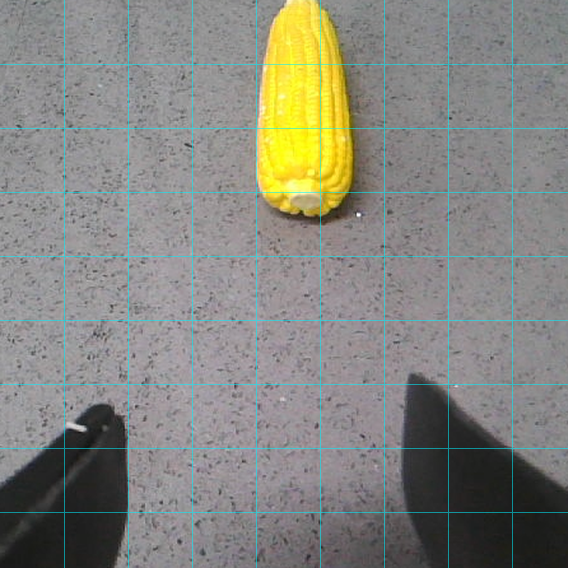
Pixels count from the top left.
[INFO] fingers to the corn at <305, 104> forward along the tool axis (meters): 0.25
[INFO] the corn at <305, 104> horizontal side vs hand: right
